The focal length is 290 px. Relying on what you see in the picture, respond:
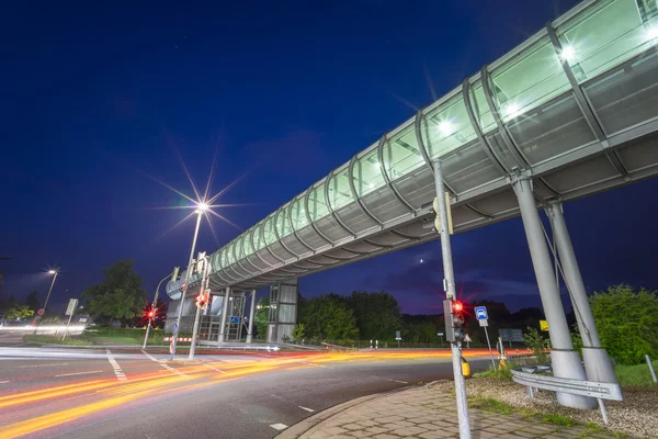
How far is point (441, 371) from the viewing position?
634 inches

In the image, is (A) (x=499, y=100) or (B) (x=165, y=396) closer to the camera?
(B) (x=165, y=396)

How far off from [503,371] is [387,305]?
139 ft

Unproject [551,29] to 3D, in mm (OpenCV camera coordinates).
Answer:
(6751, -5784, 8945)

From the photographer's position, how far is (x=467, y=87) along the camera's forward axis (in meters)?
11.2

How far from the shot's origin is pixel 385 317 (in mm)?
50406

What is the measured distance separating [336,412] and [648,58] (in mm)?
11997

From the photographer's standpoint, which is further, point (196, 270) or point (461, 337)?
point (196, 270)

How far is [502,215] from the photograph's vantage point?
15180 mm

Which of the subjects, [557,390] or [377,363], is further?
[377,363]

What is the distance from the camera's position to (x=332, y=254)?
80.8ft

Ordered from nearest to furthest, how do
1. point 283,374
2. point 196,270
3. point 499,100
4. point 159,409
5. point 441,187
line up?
point 441,187 → point 159,409 → point 499,100 → point 283,374 → point 196,270

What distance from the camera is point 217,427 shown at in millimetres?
5680

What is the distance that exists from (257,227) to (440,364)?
20021 mm

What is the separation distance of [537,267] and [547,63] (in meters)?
6.68

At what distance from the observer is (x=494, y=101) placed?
34.6 feet

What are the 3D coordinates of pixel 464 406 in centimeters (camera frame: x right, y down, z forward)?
(190, 263, 414)

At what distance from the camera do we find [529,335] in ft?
45.4

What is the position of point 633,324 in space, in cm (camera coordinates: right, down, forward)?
(1368, 471, 1323)

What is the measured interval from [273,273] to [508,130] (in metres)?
27.9

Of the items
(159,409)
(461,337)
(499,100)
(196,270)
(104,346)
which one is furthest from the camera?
(104,346)

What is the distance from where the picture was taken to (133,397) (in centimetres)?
767

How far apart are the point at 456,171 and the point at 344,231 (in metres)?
9.03
